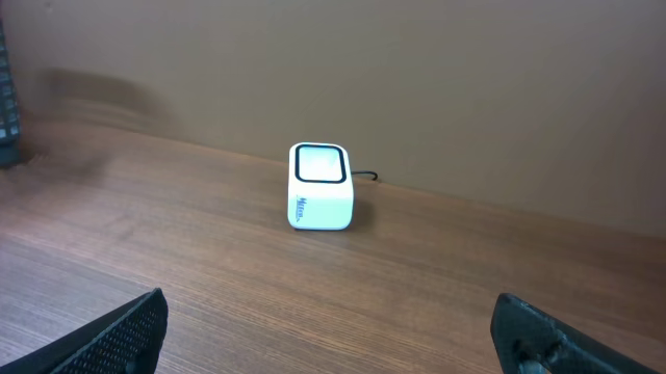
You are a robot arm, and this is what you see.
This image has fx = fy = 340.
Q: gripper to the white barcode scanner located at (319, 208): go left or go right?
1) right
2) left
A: 2
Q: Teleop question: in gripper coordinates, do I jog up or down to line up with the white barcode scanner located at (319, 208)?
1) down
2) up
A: 1
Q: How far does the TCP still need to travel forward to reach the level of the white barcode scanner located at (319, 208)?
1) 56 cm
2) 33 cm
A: 2
